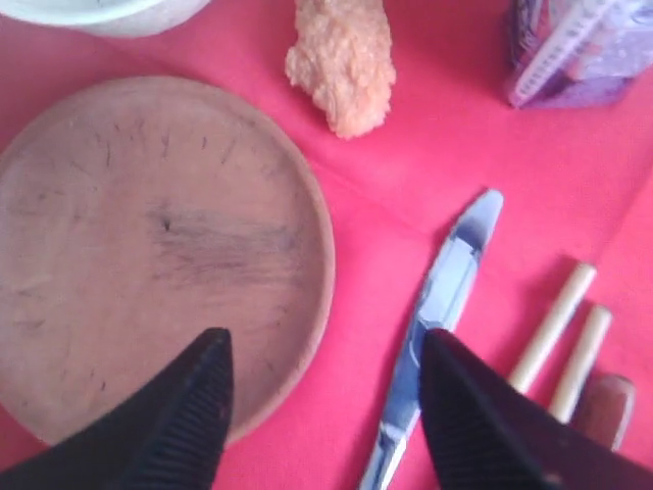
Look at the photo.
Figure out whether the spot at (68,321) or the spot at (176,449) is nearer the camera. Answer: spot at (176,449)
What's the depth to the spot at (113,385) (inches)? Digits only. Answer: 7.9
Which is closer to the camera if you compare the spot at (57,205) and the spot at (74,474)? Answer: spot at (74,474)
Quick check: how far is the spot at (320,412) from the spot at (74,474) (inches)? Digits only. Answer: 5.7
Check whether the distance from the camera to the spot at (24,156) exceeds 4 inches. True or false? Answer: true
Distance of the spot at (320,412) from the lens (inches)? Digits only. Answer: 7.8
